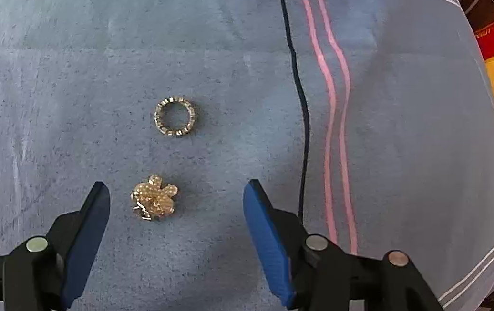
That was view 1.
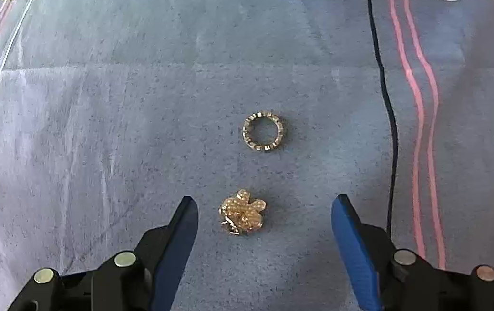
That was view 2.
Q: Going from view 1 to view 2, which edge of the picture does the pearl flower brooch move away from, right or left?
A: left
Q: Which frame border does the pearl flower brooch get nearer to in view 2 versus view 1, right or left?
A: right
